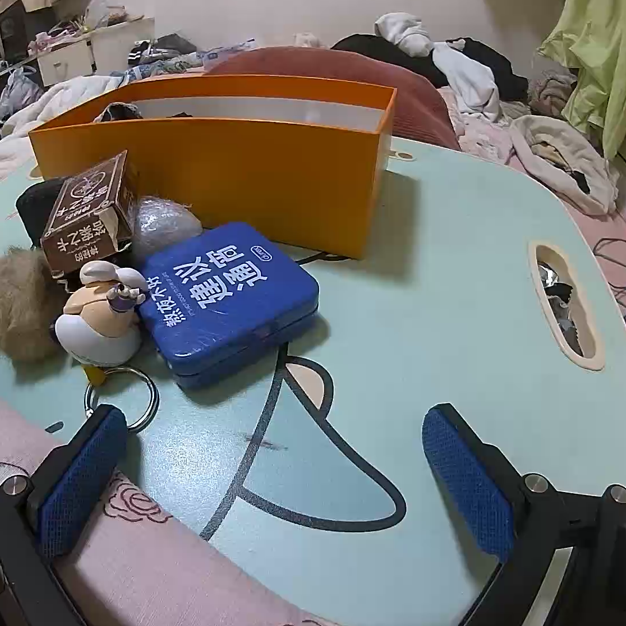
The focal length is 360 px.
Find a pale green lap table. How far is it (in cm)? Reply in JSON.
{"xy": [418, 279], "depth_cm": 16.3}
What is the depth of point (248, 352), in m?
0.128
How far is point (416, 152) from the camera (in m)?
0.279
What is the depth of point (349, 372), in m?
0.129
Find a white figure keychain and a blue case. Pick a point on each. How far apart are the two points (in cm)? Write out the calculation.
White figure keychain: at (99, 319), depth ≈ 11.7 cm
Blue case: at (226, 299), depth ≈ 12.8 cm
Gap in the image plane ≈ 4.6 cm
Depth gap = 12.8 - 11.7 = 1.1 cm
Straight-line distance = √(gap in the image plane² + depth gap²) = √(4.6² + 1.1²) = 4.7 cm
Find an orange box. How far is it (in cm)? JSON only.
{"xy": [229, 164], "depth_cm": 15.5}
